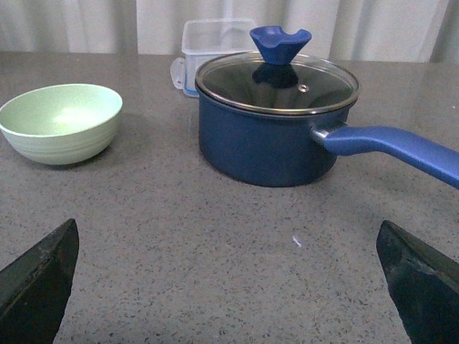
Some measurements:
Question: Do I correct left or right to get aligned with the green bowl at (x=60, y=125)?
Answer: left

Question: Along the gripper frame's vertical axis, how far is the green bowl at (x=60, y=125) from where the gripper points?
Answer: 128 mm down

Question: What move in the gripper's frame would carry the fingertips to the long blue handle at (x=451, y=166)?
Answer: 157 mm right, 55 mm down, 117 mm forward

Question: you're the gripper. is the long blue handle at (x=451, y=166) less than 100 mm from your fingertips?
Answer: no

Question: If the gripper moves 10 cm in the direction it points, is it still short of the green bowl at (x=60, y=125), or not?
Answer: yes

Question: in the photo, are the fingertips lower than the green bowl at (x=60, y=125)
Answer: yes

